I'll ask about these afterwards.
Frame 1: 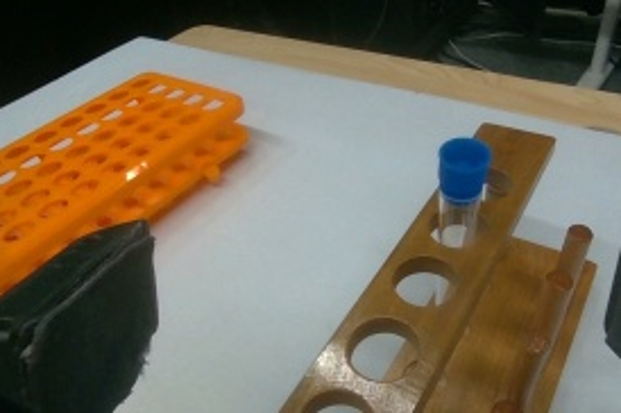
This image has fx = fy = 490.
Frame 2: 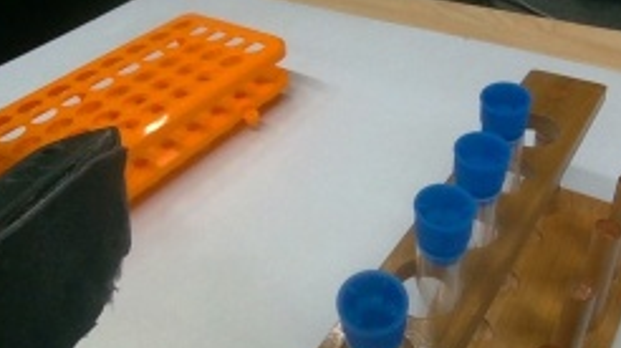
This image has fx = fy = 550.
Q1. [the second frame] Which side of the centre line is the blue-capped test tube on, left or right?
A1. Right.

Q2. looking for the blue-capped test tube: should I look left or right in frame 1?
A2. Right.

